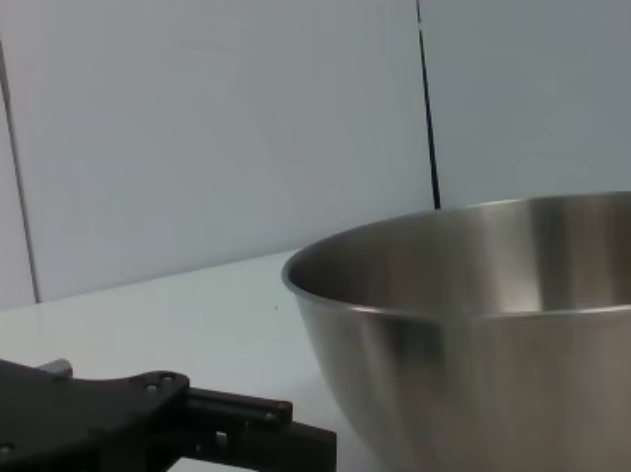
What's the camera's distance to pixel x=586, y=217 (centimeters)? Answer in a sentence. Seen from the camera, pixel x=586, y=217 lies at a depth of 51.4 centimeters.
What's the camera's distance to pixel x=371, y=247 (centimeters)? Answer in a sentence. Seen from the camera, pixel x=371, y=247 lies at a depth of 51.0 centimeters.
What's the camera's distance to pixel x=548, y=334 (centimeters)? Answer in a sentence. Seen from the camera, pixel x=548, y=334 lies at a depth of 34.4 centimeters.
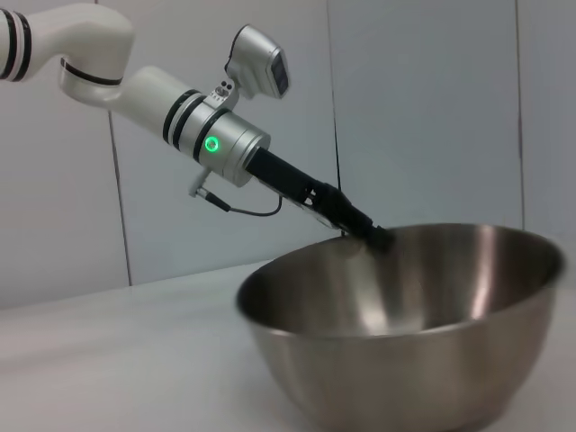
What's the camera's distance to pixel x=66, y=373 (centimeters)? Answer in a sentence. Seen from the camera, pixel x=66, y=373 lies at a depth of 53.7 centimeters.
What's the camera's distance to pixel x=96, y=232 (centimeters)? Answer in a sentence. Seen from the camera, pixel x=96, y=232 lies at a depth of 81.3 centimeters.
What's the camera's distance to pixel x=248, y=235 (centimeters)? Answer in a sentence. Seen from the camera, pixel x=248, y=235 lies at a depth of 89.9 centimeters.
